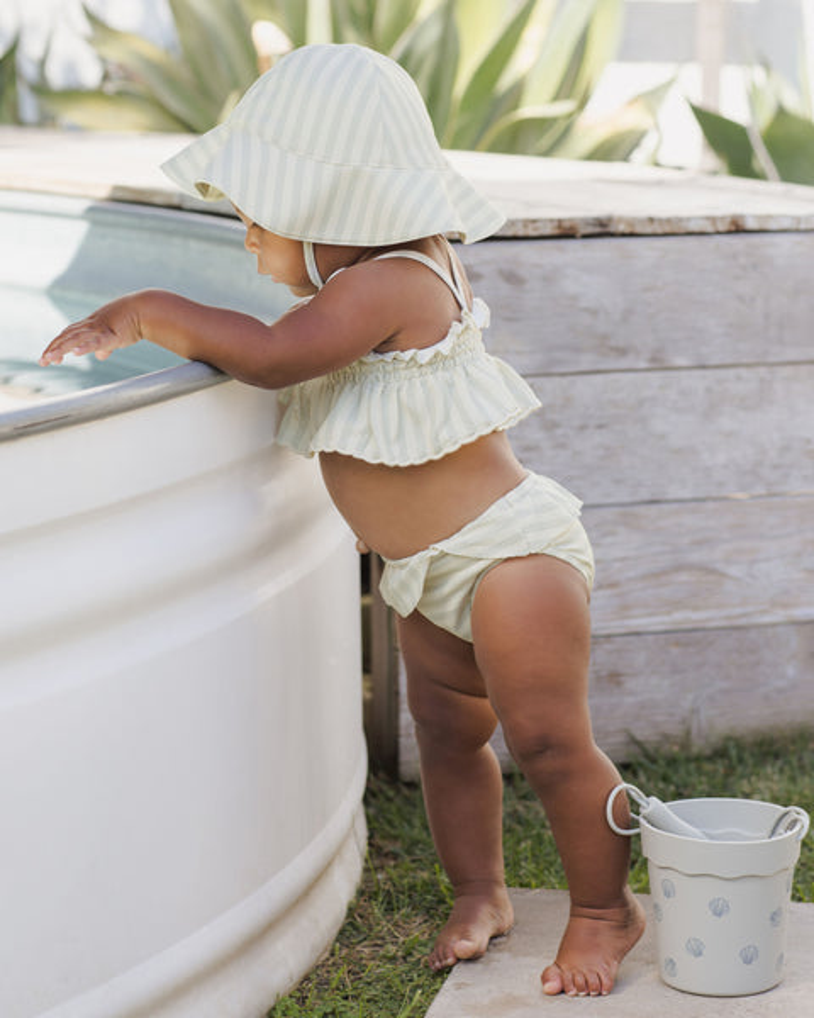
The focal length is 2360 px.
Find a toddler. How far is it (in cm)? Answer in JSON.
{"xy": [414, 467], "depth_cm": 182.6}
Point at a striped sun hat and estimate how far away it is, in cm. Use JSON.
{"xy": [336, 156], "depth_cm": 175.8}
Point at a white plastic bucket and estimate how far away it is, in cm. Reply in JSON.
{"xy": [723, 893], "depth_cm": 180.9}
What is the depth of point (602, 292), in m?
2.284
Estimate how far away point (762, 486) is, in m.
2.366
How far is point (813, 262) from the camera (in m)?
2.320
